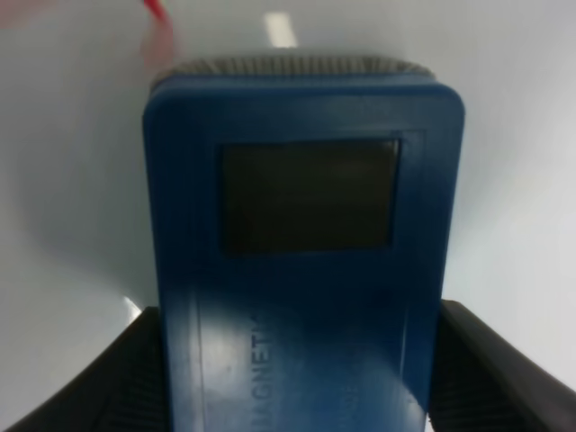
From the camera's viewpoint, the closer of the spot at pixel <358, 147> and the spot at pixel <21, 165> is the spot at pixel <358, 147>.
Given the spot at pixel <193, 220> and the spot at pixel <478, 89>, the farther one from the lens is the spot at pixel <478, 89>.
When the spot at pixel <170, 292> and the spot at pixel <67, 278> are compared by camera distance, the farther is the spot at pixel <67, 278>.
The segment joining the spot at pixel <21, 165> and the spot at pixel <478, 89> has a length of 101 mm.
Along the camera's viewing axis, the spot at pixel <317, 276> is 96 mm out.
In the real scene, the spot at pixel <317, 276> and the spot at pixel <358, 147> are separated by 24 mm, point to point.
Taking depth into account, the spot at pixel <67, 278> and the spot at pixel <170, 292> are 44 mm apart.
